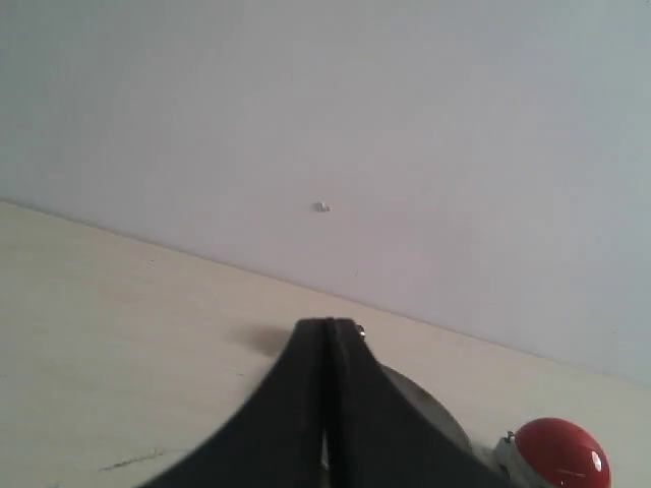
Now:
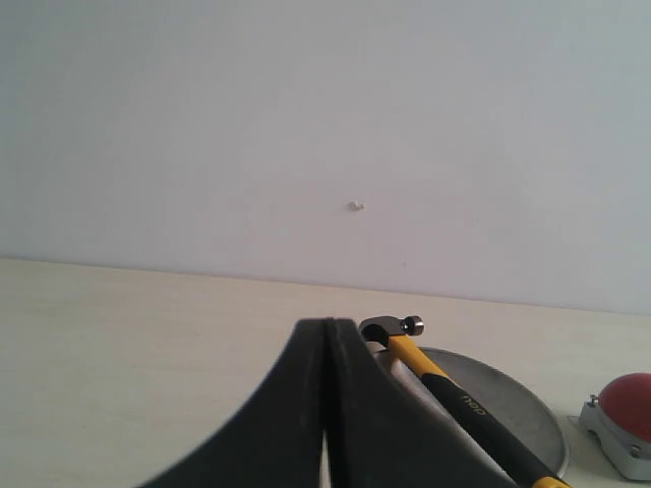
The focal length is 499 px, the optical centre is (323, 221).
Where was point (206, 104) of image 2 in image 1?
[195, 71]
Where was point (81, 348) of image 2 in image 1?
[12, 294]
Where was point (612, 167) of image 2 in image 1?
[567, 220]
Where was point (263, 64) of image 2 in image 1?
[261, 45]
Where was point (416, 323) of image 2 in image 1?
[358, 333]
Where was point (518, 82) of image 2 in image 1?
[500, 122]
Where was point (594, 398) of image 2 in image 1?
[511, 434]
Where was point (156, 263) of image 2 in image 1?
[106, 222]
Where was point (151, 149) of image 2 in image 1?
[126, 104]
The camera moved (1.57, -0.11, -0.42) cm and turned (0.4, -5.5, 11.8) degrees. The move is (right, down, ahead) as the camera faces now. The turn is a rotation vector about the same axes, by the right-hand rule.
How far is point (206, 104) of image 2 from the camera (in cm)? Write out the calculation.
Match in image 1: (195, 71)
Lens distortion: small
With the camera's turn undone = (195, 71) rotated by (-0.4, 5.5, -11.8) degrees = (218, 102)
Parallax in x = 218 - 206 = 12 px
Pixels from centre = 218 - 323 = -105 px
Depth = (focal length * move right - pixels from centre * move ahead) / parallax = (499 * 1.57 - (-105) * (-0.42)) / 12 = (783.43 - 44.1) / 12 = 739.33 / 12 = 61.6 cm
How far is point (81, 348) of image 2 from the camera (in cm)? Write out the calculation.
Match in image 1: (12, 294)
Lens distortion: small
With the camera's turn undone = (12, 294) rotated by (-0.4, 5.5, -11.8) degrees = (95, 348)
Parallax in x = 95 - 81 = 14 px
Pixels from centre = 95 - 323 = -228 px
Depth = (focal length * move right - pixels from centre * move ahead) / parallax = (499 * 1.57 - (-228) * (-0.42)) / 14 = (783.43 - 95.76) / 14 = 687.67 / 14 = 49.1 cm
